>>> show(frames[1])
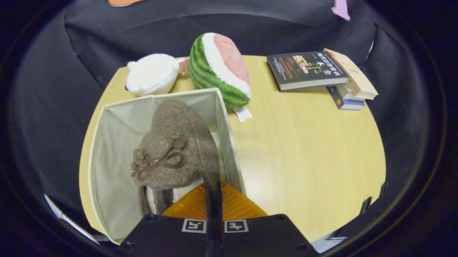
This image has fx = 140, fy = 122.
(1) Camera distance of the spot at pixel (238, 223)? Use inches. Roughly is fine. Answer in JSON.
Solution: {"result_in": 3}
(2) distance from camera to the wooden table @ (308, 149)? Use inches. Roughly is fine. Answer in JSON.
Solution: {"result_in": 12}
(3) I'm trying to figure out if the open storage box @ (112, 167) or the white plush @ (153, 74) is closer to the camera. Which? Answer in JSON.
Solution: {"result": "open storage box"}
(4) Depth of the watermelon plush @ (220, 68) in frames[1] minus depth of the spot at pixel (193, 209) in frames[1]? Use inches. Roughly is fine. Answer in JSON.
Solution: {"result_in": 7}
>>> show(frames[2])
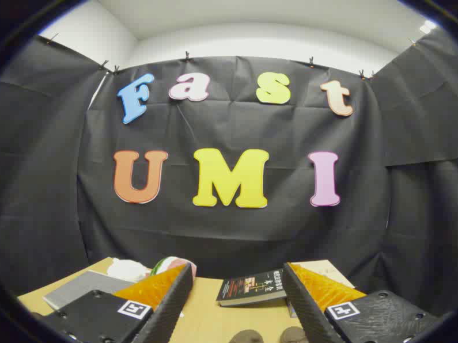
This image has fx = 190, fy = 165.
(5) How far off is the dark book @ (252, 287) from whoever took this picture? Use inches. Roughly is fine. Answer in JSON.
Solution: {"result_in": 20}
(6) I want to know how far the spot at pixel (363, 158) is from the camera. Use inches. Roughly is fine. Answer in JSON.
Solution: {"result_in": 32}
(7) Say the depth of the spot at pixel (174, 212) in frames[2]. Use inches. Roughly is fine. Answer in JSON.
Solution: {"result_in": 34}
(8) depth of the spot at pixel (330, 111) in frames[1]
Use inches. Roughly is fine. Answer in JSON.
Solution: {"result_in": 15}
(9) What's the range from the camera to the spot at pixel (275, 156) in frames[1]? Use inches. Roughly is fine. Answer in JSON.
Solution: {"result_in": 12}
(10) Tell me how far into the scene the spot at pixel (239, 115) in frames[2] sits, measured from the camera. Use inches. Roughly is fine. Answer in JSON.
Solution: {"result_in": 37}
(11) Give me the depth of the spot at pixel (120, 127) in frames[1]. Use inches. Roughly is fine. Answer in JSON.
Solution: {"result_in": 8}
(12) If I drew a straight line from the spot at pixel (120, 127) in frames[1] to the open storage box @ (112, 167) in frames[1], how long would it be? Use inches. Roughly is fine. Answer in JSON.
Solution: {"result_in": 3}
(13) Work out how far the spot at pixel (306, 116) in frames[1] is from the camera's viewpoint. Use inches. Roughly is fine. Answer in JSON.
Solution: {"result_in": 14}
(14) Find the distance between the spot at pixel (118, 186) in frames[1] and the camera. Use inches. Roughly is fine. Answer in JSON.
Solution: {"result_in": 7}
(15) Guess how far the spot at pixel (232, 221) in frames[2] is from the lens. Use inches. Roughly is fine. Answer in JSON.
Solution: {"result_in": 33}
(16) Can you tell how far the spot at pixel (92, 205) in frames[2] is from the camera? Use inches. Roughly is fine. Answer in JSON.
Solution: {"result_in": 34}
